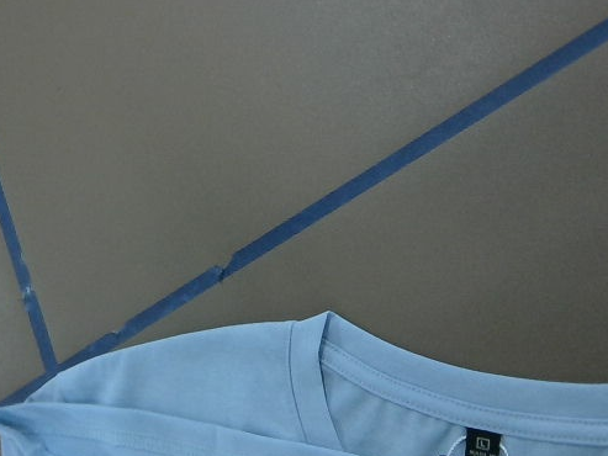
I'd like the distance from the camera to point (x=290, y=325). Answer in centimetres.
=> 30.5 centimeters
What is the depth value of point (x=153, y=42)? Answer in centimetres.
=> 38.1 centimeters
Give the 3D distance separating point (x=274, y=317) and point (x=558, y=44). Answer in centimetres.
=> 20.4 centimeters
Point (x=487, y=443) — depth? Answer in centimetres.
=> 26.3 centimeters
